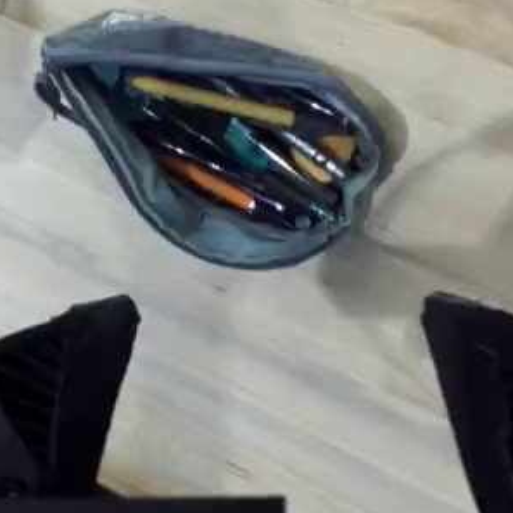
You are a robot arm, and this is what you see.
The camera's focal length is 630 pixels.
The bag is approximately 121 mm in width.
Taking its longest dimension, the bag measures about 206 mm.
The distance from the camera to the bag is 359 mm.
